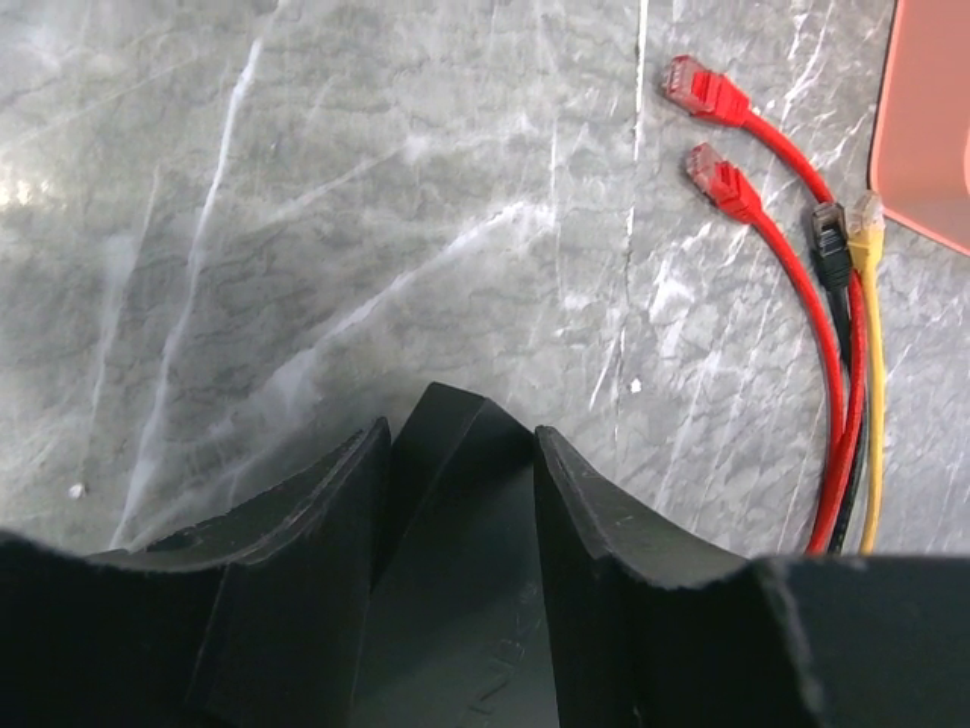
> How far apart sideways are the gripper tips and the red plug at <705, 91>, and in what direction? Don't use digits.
right eight centimetres
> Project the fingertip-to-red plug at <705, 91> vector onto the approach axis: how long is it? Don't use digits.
twelve centimetres
